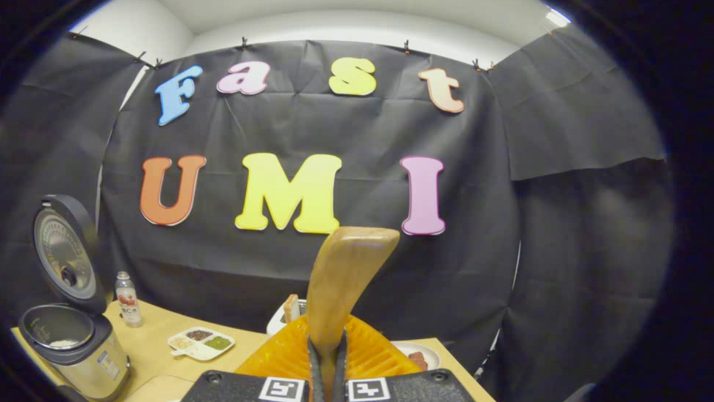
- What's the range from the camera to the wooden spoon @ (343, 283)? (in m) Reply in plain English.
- In camera coordinates, the wooden spoon @ (343, 283) has a depth of 0.092 m.
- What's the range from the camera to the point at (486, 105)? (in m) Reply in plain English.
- In camera coordinates, the point at (486, 105) has a depth of 0.903 m.
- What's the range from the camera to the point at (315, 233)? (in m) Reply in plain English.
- In camera coordinates, the point at (315, 233) has a depth of 0.736 m.
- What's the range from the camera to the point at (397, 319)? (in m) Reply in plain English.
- In camera coordinates, the point at (397, 319) has a depth of 0.717 m.
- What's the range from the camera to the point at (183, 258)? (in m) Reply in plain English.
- In camera coordinates, the point at (183, 258) has a depth of 0.625 m.
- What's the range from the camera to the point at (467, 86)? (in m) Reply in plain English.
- In camera coordinates, the point at (467, 86) has a depth of 0.933 m.
